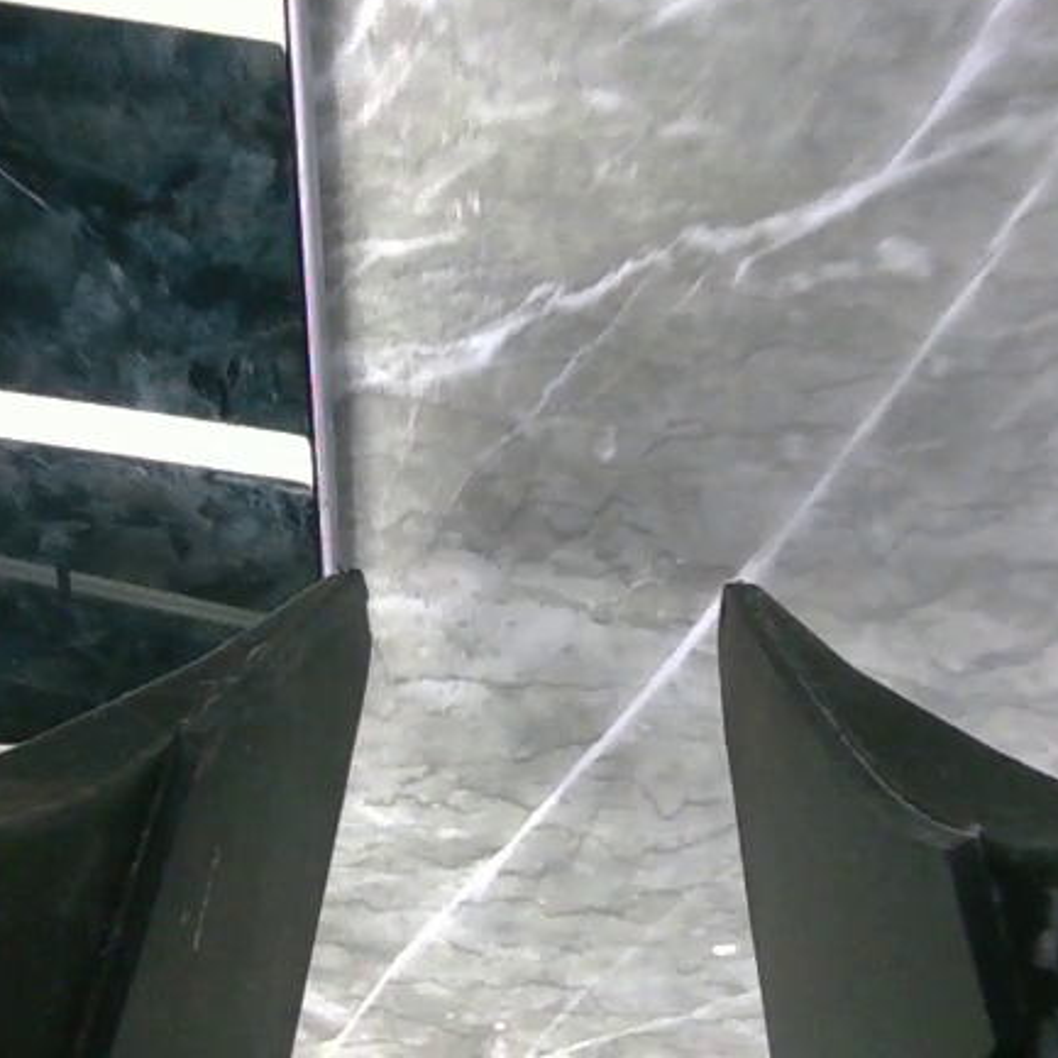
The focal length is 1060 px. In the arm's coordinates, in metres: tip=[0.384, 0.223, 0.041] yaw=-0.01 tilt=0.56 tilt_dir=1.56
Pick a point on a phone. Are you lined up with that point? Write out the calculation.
Phone: at (45, 45)
Where the gripper would land: (546, 526)
Error right in the image ≈ -0.070 m
Error up in the image ≈ 0.074 m
Image right, in the arm's axes = (cos(yaw), sin(yaw)) = (cos(-0.01), sin(-0.01)) = (1.000, -0.010)
Image up, in the arm's axes = (-sin(yaw), cos(yaw)) = (0.010, 1.000)
Move = error right × image right + error up × image up = -0.070 × (1.000, -0.010) + 0.074 × (0.010, 1.000) = (-0.069, 0.075) m
Goal = tip + move = (0.384, 0.223) + (-0.069, 0.075) = (0.315, 0.298) m
Distance to move = √((-0.069)² + 0.075²) = 0.102 m
Lined up (within 0.02 m)? 0.102 ≥ 0.02, so no
